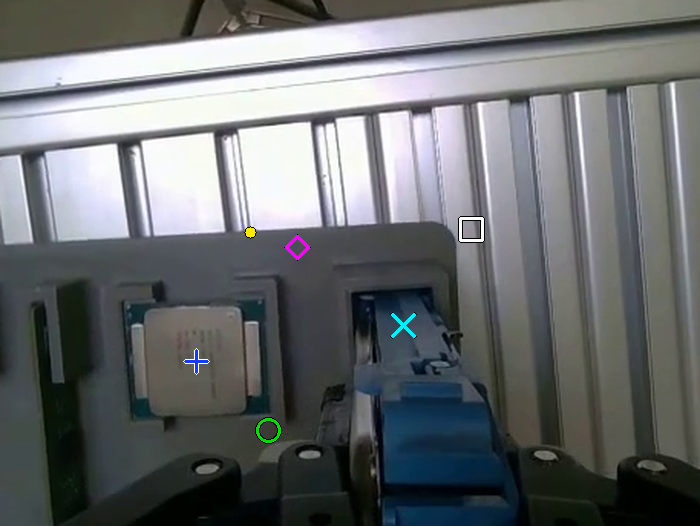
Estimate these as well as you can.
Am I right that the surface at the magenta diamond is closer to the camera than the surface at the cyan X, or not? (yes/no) no
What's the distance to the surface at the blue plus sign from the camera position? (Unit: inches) 9 inches
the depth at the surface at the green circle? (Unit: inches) 10 inches
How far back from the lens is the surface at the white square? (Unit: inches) 10 inches
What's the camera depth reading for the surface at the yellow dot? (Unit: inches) 9 inches
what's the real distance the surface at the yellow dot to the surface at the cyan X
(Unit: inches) 3 inches
